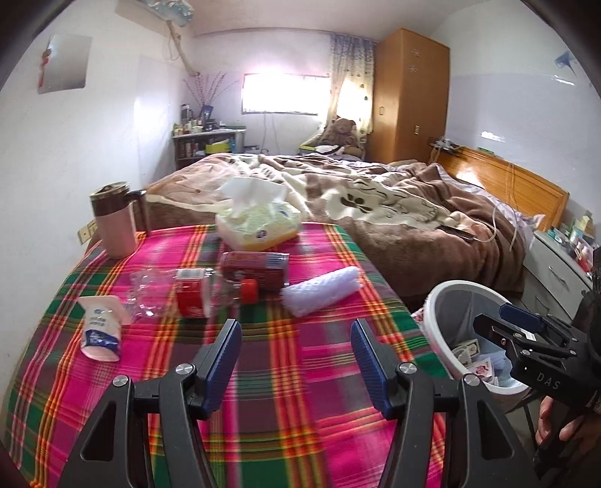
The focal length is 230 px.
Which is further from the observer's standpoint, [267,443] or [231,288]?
[231,288]

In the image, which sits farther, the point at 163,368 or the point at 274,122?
the point at 274,122

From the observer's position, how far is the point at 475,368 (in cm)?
26.1

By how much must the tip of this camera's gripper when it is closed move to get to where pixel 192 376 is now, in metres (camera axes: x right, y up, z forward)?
(-0.038, -0.007, -0.059)

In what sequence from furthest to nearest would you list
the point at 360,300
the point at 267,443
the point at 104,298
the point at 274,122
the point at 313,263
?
the point at 274,122 → the point at 313,263 → the point at 360,300 → the point at 104,298 → the point at 267,443

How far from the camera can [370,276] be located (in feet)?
1.156

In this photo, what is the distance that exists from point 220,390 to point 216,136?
2602 millimetres

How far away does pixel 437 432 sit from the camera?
14.6cm

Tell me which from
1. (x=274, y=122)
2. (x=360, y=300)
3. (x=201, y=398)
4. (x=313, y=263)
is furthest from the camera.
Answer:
(x=274, y=122)

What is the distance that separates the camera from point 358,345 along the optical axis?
0.096 m

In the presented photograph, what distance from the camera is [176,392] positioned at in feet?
0.198

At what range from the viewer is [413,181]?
3.699 ft

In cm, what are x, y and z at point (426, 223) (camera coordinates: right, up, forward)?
(49.9, 15.5, 79.2)

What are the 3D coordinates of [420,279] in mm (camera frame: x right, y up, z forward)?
(353, -45, 607)

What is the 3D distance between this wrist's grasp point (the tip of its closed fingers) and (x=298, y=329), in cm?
13.5

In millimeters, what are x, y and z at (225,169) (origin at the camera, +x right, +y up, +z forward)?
(-387, 503, 1119)

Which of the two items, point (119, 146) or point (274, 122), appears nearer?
point (119, 146)

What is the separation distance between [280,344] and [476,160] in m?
1.892

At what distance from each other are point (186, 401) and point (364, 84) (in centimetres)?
291.1

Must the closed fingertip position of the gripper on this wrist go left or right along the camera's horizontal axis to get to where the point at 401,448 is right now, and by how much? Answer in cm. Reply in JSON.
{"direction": "right", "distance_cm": 2.5}

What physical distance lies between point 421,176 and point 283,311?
4.651 feet

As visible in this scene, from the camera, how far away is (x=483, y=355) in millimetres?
293

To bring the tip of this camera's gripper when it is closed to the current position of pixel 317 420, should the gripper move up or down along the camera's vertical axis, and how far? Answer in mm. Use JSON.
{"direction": "down", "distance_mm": 102}

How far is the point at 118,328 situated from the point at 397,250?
0.637m

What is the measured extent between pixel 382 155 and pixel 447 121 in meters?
0.810

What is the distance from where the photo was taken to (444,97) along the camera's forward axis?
4.733ft

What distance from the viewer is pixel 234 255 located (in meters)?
0.290
